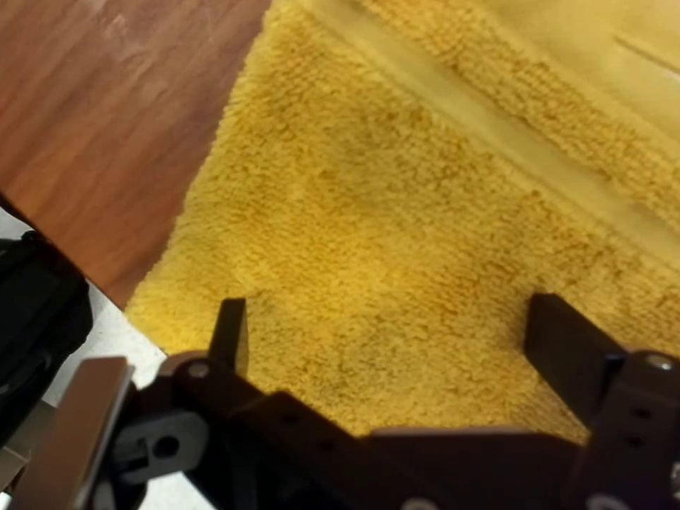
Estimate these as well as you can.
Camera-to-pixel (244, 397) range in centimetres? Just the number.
10.1
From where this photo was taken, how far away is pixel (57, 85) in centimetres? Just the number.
17.5
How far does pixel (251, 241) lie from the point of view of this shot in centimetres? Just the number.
17.5
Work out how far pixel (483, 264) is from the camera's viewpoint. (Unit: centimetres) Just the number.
16.8
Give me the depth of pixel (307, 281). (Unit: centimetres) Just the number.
17.8
